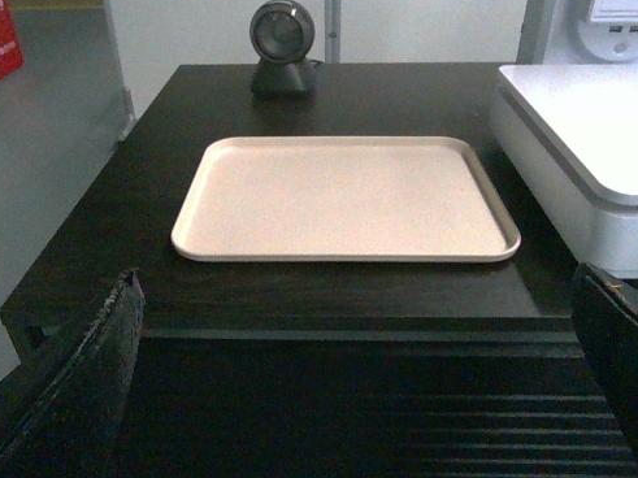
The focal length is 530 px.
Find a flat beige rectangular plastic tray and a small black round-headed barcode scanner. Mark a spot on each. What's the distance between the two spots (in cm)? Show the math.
Flat beige rectangular plastic tray: pixel (346, 199), depth ≈ 52.4 cm
Small black round-headed barcode scanner: pixel (283, 47), depth ≈ 74.4 cm
Difference in the image plane ≈ 22.0 cm
Depth difference = 74.4 − 52.4 = 22.0 cm
Straight-line distance = √(difference in the image plane² + depth difference²) = √(22.0² + 22.0²) = 31.1 cm
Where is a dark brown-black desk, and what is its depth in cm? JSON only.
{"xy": [308, 304], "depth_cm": 40.0}
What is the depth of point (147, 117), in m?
0.719
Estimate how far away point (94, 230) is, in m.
0.490
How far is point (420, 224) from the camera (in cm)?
48.3
